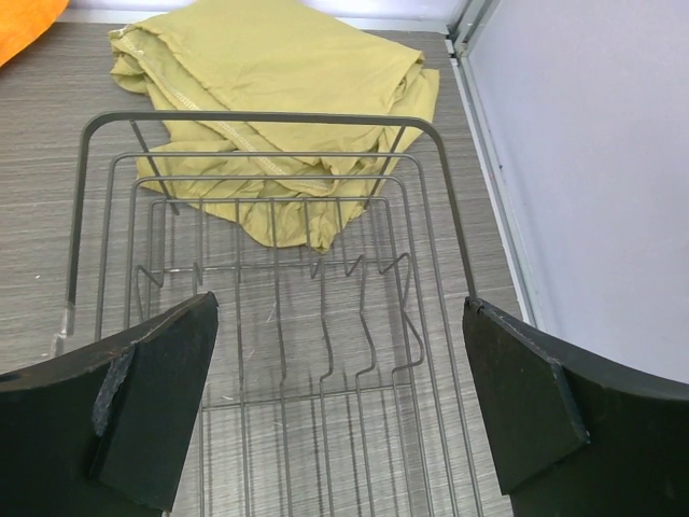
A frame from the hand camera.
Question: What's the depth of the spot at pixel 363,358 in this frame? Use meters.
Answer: 0.366 meters

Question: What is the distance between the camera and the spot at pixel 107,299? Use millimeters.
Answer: 343 millimeters

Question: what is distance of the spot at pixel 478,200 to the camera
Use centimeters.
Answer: 43.8 centimeters

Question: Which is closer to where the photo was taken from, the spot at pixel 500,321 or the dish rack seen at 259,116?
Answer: the spot at pixel 500,321

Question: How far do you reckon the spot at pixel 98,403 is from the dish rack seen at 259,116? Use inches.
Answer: 9.9 inches

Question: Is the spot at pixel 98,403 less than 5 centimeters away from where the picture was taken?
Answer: no

